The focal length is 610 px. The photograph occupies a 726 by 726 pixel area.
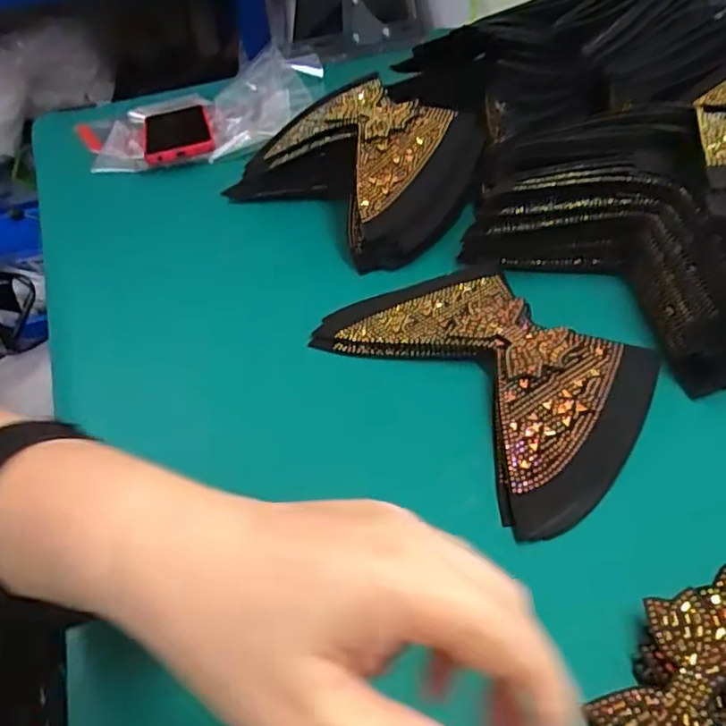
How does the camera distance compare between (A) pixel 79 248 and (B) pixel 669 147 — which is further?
(A) pixel 79 248

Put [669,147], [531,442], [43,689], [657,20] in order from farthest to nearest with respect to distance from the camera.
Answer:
[43,689], [657,20], [669,147], [531,442]

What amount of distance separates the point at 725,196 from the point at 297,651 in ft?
1.165

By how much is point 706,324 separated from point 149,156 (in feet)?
1.866

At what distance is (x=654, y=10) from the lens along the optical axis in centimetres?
55.4

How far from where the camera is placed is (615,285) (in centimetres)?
47.6

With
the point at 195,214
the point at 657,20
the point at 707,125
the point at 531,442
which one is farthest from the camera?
the point at 195,214

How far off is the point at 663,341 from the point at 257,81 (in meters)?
0.553

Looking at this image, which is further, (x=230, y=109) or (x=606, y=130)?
(x=230, y=109)

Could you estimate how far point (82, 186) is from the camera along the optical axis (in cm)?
69.1

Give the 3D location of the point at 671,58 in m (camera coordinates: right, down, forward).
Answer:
(0.274, -0.271, 0.540)

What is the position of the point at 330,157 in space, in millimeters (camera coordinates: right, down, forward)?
(-31, -193, 571)

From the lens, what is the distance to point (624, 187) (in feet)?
1.452

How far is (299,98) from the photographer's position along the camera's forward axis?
0.666m

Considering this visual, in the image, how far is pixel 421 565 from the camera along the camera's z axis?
16.3 cm

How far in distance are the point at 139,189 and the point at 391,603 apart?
636 mm

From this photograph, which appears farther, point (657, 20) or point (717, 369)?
point (657, 20)

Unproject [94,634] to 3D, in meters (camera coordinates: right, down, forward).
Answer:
(-0.131, 0.133, 0.297)

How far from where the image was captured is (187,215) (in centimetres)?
65.5

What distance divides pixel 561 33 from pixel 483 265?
0.837 ft

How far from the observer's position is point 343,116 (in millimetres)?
556

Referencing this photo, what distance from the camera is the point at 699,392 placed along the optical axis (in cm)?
37.1

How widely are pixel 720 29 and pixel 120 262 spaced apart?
668 millimetres
